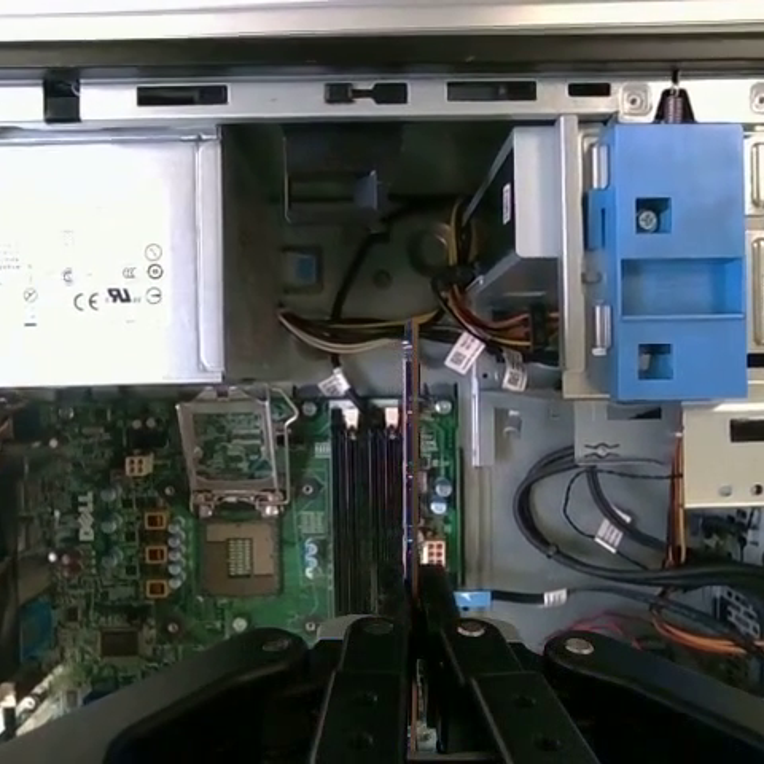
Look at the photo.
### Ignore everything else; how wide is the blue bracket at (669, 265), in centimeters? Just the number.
4.2

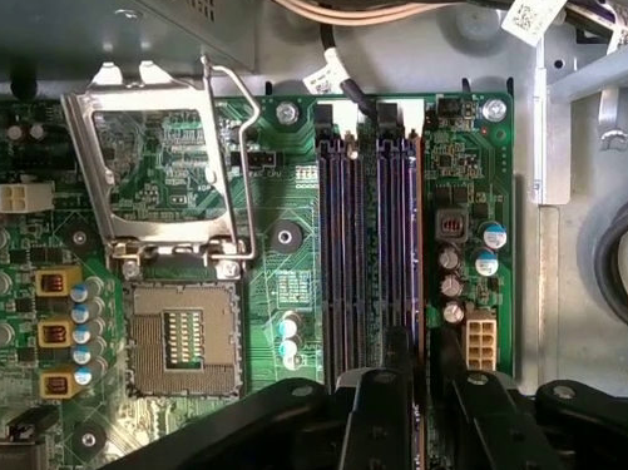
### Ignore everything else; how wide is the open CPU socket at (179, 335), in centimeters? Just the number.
3.9

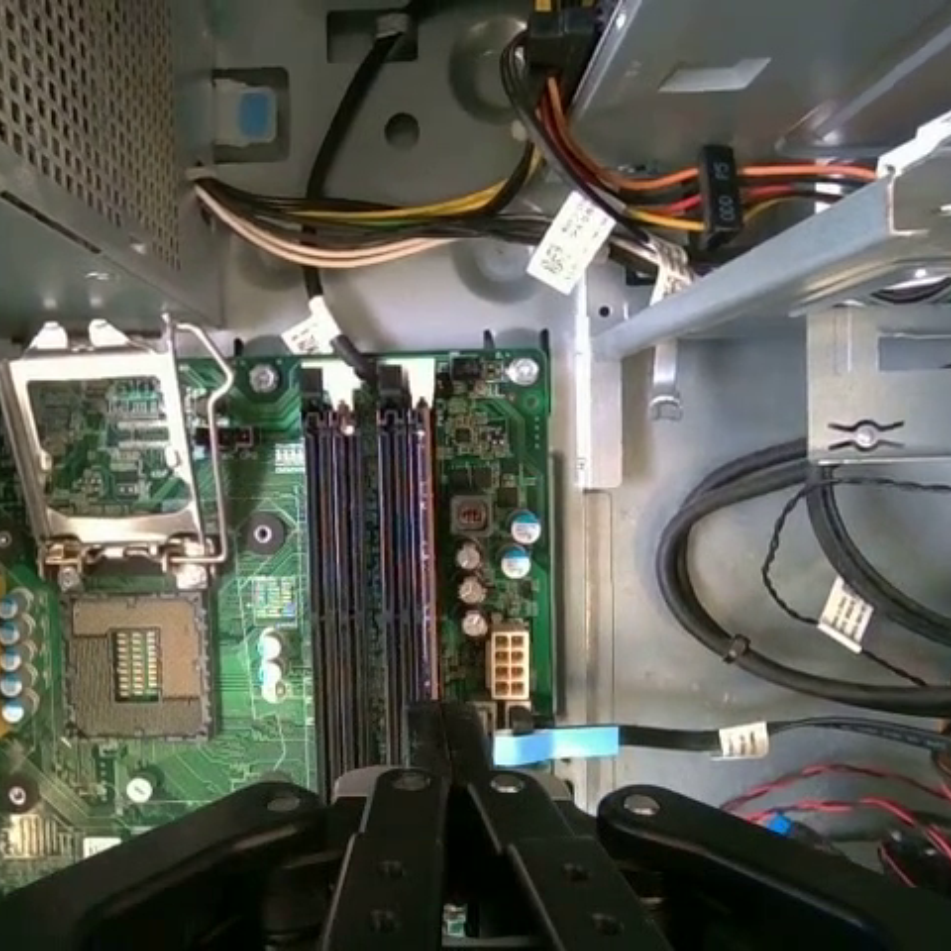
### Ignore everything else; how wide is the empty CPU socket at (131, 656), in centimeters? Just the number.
4.1

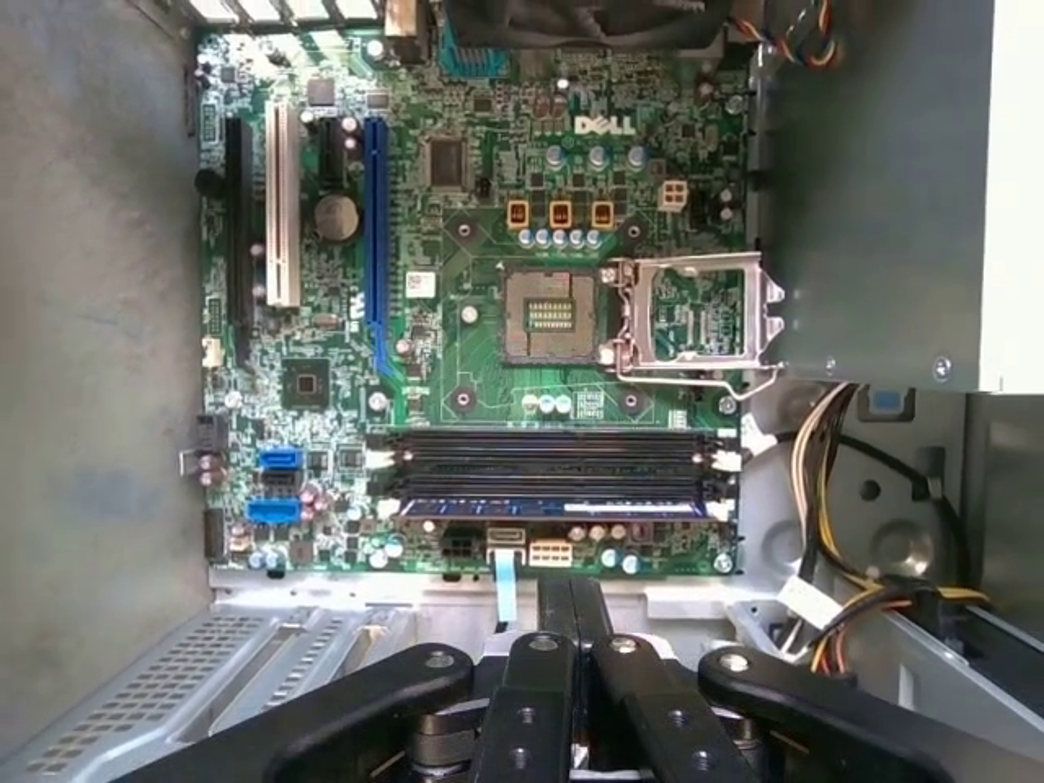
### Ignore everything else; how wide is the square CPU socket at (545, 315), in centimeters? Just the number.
4.1

